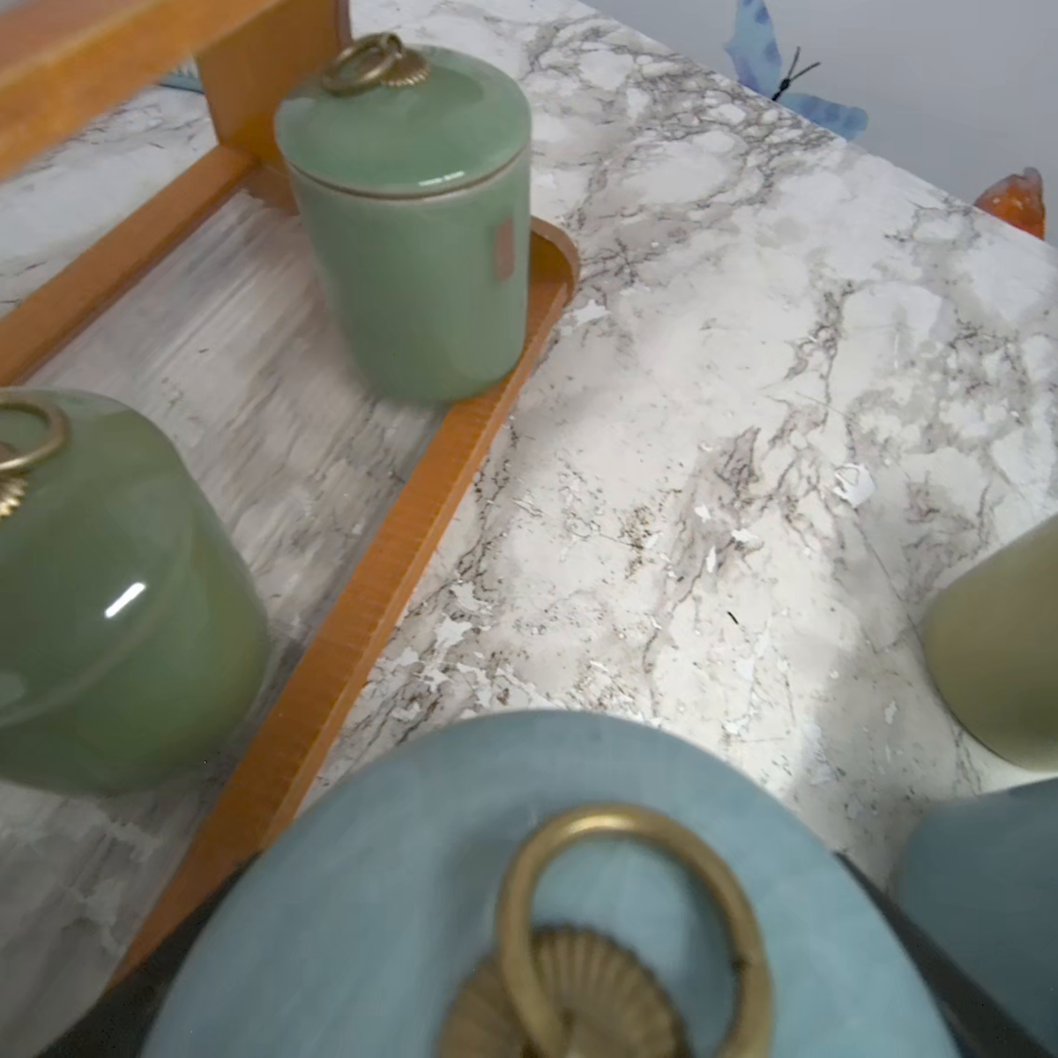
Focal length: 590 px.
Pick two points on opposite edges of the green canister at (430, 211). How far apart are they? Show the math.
Actual span ~ 7.0 cm
Opposite edges: (315, 249), (529, 180)
Apparent span = sqrt((529 - 315)**2 + (249 - 180)**2) = 225 px
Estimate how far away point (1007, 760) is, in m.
0.23
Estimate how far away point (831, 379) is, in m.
0.31
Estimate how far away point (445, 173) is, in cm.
16.7
